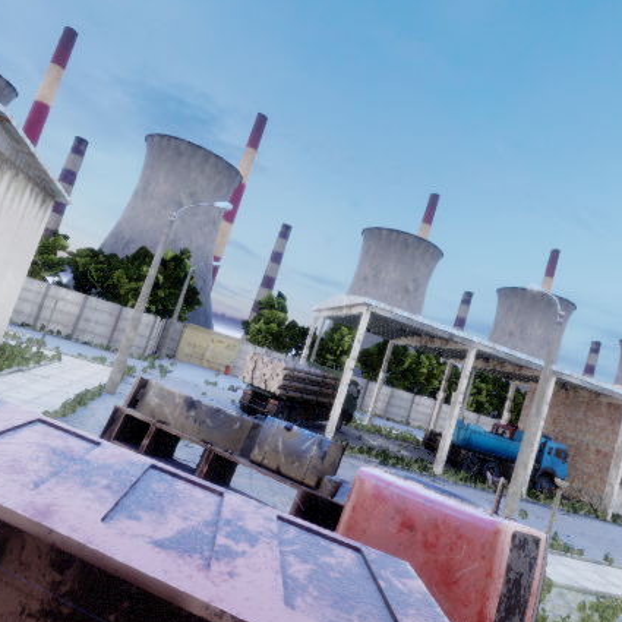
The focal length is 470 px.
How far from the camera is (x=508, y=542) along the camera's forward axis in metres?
4.80

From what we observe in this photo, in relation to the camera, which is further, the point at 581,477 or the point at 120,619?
the point at 581,477

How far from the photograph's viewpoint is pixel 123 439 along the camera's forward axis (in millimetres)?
9883

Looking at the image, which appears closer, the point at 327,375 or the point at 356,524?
the point at 356,524

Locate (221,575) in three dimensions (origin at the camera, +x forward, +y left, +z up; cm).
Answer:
(237, 44, -134)

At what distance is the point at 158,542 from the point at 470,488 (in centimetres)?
2610

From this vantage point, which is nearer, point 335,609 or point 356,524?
point 335,609

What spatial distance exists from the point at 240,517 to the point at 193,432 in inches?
250

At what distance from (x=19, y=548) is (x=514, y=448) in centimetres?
3173

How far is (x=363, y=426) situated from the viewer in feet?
120

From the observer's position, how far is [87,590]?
3790mm

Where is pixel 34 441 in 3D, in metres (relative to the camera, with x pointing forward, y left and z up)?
(3.70, 2.05, -0.99)

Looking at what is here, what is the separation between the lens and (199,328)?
49.8m

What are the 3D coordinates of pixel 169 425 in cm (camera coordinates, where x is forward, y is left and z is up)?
(952, 275, -229)

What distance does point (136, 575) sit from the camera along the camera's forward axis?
2.23 meters

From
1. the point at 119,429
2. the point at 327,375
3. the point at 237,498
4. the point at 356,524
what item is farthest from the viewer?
the point at 327,375

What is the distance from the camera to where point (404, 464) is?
87.1ft

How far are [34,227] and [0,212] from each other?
3.45 metres

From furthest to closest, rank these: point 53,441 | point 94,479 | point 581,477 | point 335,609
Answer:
point 581,477 > point 53,441 > point 94,479 > point 335,609

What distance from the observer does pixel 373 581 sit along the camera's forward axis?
2.84 m

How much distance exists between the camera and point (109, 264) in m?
45.4

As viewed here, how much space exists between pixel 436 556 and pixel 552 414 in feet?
125

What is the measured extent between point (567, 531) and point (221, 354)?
3656 cm
